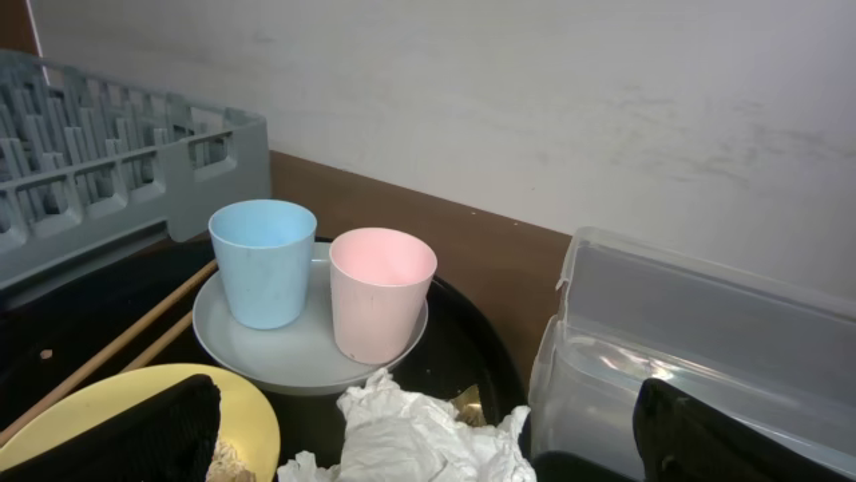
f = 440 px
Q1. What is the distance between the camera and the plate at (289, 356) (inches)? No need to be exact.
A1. 13 inches.

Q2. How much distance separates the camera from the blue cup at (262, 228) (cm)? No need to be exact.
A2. 35 centimetres.

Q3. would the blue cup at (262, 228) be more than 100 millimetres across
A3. Nope.

